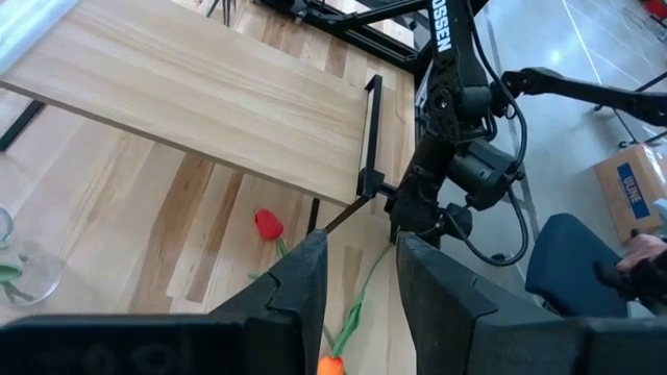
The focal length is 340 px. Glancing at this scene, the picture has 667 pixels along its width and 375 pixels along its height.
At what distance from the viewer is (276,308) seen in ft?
0.198

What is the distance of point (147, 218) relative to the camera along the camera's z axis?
430mm

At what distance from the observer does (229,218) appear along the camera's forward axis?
1.563ft

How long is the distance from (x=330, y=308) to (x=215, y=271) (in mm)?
168

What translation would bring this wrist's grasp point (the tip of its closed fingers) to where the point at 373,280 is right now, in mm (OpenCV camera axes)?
(49, 123, 420)

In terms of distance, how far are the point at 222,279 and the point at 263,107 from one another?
225 mm

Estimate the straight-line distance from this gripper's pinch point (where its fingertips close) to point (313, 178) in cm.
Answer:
28.2

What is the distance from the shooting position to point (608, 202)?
8.499 feet

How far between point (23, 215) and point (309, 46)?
22.24 inches

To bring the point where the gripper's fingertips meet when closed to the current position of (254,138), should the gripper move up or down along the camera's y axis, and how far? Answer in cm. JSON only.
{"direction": "up", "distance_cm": 7.7}

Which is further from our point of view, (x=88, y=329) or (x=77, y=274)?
(x=77, y=274)

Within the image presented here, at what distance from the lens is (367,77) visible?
75.8cm

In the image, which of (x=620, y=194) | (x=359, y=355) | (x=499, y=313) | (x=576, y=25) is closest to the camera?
(x=499, y=313)

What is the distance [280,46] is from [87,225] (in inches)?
18.81

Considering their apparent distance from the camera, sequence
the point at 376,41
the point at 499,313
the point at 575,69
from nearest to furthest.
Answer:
the point at 499,313 → the point at 376,41 → the point at 575,69

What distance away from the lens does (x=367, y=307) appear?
0.503 m

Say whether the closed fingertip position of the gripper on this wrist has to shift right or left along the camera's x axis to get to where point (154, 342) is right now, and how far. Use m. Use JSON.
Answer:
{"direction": "left", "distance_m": 0.029}

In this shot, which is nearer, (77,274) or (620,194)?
(77,274)

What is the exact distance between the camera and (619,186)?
2.517 meters

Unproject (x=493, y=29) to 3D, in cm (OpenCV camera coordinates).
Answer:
(147.2, -149.7, 312.3)

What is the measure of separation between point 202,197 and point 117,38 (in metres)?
0.214

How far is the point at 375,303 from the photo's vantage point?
513 mm

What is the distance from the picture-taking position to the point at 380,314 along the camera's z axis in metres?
0.508

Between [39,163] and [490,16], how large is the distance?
3741 millimetres

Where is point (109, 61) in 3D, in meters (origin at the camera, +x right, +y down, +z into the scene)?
(-0.232, -0.132, 0.344)

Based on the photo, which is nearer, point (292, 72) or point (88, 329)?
point (88, 329)

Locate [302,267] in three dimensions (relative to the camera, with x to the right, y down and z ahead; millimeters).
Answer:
(-8, 18, 78)
